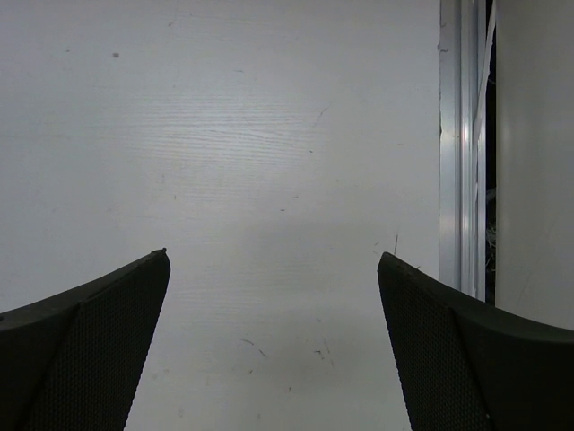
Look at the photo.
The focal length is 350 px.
Less than 0.3 m between the lens and the surface at column 164, row 411?
no
Less than 0.9 m between the lens and the surface at column 189, row 109?
yes
Less than 0.26 m between the lens and the surface at column 437, row 202?
no
Less than 1 m between the lens and the surface at column 362, row 312?
yes
Less than 0.2 m between the lens and the surface at column 509, row 121?
no
